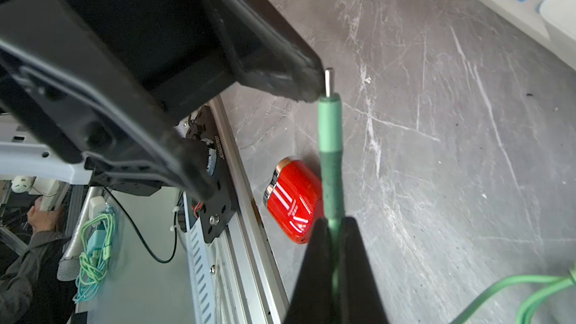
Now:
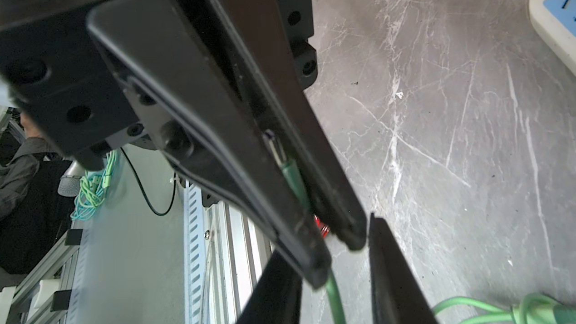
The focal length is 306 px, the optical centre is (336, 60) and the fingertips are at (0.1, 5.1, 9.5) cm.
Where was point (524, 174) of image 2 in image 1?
[481, 114]
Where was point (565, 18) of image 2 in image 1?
out of view
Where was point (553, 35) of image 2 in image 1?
out of view
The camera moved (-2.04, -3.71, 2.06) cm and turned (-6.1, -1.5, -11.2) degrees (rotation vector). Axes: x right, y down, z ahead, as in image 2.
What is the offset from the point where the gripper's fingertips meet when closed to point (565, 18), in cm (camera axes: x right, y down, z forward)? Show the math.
Same point in image 1: out of view, so can't triangulate
Estimated depth ≈ 19.3 cm
Right of the camera ≈ 14.5 cm
Down from the camera ≈ -2.5 cm
Offset = (right, down, depth) - fingertips = (14.5, -2.5, 19.3) - (0.1, 5.1, 9.5) = (14.4, -7.6, 9.8) cm
Between the fingers? no
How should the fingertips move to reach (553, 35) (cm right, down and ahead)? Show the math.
Same point in image 1: out of view, so can't triangulate
Estimated depth ≈ 19.6 cm
Right of the camera = (x - centre x) × depth / focal length = (553 - 336) × 19.6 / 306 = 13.9 cm
Down from the camera = (y - centre y) × depth / focal length = (35 - 60) × 19.6 / 306 = -1.6 cm
Offset = (right, down, depth) - fingertips = (13.9, -1.6, 19.6) - (0.1, 5.1, 9.5) = (13.8, -6.7, 10.1) cm
Between the fingers? no
